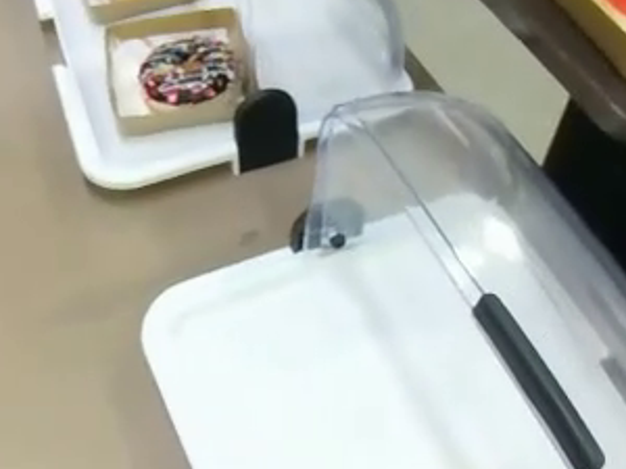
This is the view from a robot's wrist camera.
the nut-sprinkled donut near column 188, row 71 how wide
[A] 15.9 cm [B] 30.3 cm [C] 8.4 cm [D] 57.5 cm
[C] 8.4 cm
